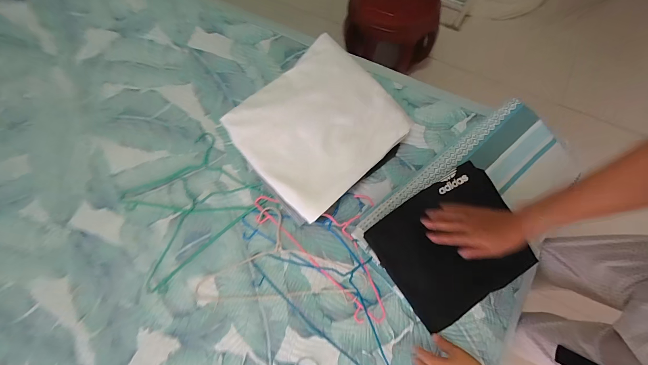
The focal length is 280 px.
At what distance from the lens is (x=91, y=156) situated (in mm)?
736

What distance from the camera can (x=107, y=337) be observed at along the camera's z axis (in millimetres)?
626

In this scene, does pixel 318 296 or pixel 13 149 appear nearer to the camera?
pixel 318 296

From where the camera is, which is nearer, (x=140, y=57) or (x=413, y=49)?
(x=140, y=57)

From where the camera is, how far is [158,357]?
23.98 inches

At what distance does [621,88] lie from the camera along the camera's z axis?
1.41 meters

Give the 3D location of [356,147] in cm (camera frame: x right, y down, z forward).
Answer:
(7.4, -7.8, 62.6)

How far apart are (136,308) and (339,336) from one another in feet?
1.53

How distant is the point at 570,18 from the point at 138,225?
1958 mm

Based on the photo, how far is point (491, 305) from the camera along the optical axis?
62.2 cm

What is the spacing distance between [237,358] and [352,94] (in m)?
0.64

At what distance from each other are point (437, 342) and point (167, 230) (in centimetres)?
64.2

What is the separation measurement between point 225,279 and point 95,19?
2.868 feet

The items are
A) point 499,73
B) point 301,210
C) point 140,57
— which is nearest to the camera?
point 301,210

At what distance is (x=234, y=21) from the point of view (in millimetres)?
835

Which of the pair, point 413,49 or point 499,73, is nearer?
point 413,49

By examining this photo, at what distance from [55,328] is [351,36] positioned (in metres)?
1.19

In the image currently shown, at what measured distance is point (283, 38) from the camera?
80.9cm

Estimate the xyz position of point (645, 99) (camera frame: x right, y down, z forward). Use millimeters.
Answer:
(1604, -414, 1395)

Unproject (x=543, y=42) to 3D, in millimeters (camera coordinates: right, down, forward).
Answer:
(1086, -692, 1384)

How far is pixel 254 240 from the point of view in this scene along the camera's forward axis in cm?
67.2

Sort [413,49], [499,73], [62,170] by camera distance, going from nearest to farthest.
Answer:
[62,170], [413,49], [499,73]

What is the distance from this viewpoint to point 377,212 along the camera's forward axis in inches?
25.34
